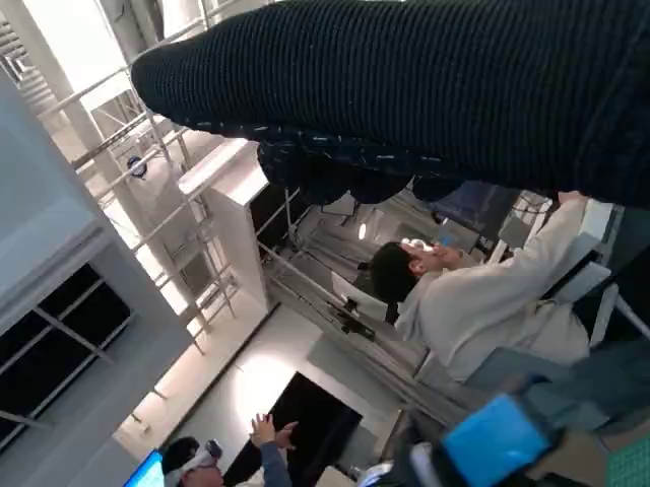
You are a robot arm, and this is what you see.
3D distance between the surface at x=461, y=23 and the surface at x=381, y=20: 1.4 cm
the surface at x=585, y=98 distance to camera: 5.8 cm
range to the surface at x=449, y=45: 6.6 cm
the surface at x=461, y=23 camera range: 6.5 cm
